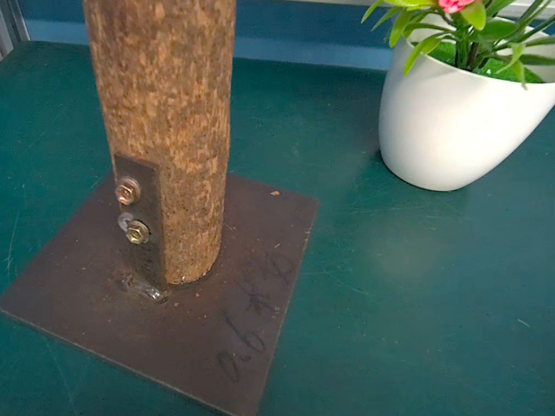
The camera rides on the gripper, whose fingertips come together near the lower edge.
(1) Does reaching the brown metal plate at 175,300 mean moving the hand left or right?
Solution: left
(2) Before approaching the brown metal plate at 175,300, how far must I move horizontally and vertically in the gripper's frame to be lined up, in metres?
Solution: left 0.03, then down 0.04
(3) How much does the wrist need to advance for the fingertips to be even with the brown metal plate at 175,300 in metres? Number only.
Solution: 0.09
